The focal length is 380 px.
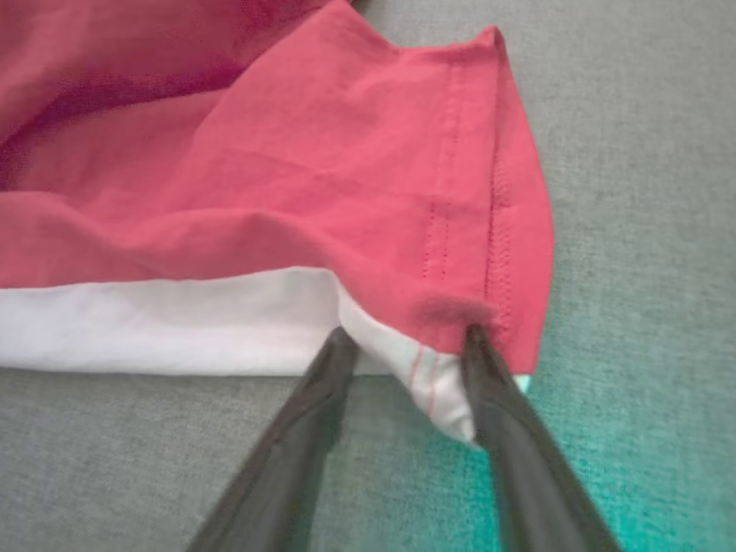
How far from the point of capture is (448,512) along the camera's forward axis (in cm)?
8.4

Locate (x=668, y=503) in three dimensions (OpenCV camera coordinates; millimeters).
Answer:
(69, 52, 75)

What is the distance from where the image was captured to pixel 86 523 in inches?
3.96

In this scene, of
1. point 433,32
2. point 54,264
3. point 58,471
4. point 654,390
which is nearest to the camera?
point 654,390

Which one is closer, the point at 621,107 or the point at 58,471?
the point at 58,471

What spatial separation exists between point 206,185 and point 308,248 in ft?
0.168

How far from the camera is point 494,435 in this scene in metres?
0.072

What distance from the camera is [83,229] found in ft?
0.409

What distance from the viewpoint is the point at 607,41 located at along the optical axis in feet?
0.524

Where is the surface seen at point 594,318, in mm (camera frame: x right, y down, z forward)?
(62, 11, 97)

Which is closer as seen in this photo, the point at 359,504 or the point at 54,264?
the point at 359,504

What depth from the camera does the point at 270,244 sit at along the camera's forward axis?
11.2cm

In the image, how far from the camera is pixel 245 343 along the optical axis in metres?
0.110

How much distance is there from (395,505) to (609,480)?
51 mm

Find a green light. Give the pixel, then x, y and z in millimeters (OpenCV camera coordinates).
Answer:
(639, 476), at (63, 47, 79)

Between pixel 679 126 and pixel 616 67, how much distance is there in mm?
39

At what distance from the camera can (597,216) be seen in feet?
0.367

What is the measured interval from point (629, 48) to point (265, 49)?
5.90 inches
